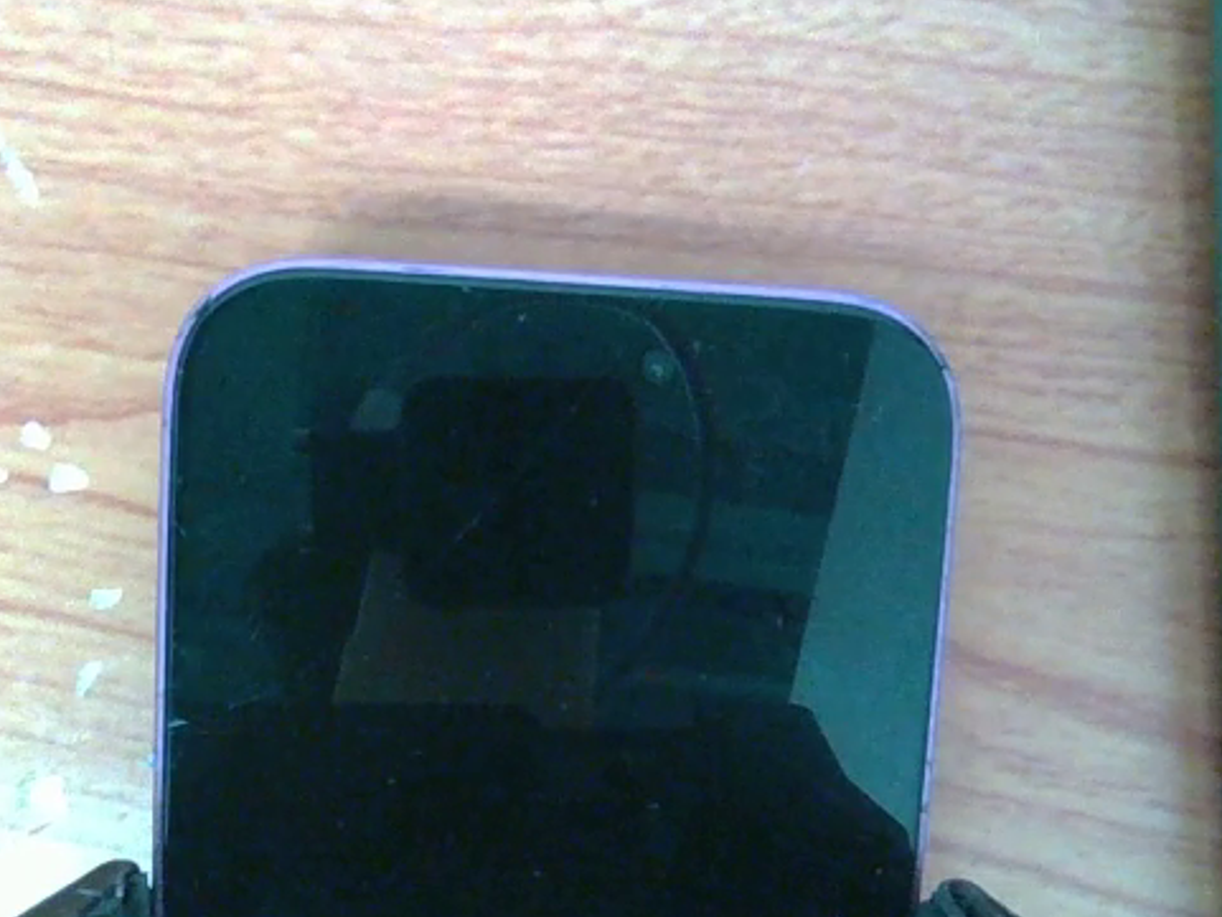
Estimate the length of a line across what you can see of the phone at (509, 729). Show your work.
Real span ≈ 6.9 cm
Edges: (161, 723), (930, 738)
Span in the image = √((930 - 161)² + (738 - 723)²) = 769 px
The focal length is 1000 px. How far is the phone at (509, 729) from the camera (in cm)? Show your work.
Depth = focal length × real span / span in the image = 1000 × 6.9 / 769 = 9.0 cm
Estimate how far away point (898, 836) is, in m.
0.09
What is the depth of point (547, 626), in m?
0.09
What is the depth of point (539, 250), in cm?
10.0
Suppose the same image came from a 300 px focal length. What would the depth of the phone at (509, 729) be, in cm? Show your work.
Depth = focal length × real span / span in the image = 300 × 6.9 / 769 = 2.7 cm
